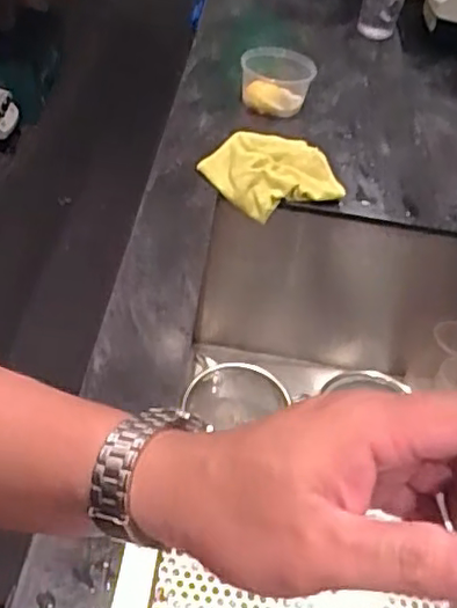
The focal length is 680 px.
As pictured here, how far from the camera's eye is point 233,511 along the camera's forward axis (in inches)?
9.62

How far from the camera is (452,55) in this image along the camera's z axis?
124.9cm

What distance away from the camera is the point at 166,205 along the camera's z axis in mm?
854

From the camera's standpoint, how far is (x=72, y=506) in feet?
0.975

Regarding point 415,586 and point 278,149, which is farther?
point 278,149

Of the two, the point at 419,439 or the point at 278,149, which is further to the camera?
the point at 278,149

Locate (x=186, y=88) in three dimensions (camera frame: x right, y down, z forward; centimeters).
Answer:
(-6.6, -33.7, 104.9)

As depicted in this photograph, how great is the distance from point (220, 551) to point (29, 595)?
0.984 feet

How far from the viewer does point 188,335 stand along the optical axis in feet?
2.319

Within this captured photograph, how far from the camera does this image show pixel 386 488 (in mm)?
289

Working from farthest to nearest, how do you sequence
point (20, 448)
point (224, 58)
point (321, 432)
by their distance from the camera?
point (224, 58)
point (20, 448)
point (321, 432)

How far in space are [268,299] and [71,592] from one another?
0.597m

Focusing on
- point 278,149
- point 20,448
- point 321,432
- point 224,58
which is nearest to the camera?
point 321,432

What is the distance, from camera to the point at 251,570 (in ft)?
0.797

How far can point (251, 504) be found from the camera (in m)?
0.242

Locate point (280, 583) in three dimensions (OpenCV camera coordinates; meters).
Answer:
(0.018, 0.096, 0.238)

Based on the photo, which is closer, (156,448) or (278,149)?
(156,448)

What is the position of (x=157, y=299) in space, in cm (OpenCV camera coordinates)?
(-7.6, -0.5, 72.0)

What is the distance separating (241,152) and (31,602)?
0.598m

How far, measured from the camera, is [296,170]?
0.889 metres

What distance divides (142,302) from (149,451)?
0.442 metres

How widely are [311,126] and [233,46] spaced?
0.756ft

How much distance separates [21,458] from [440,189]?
737 millimetres
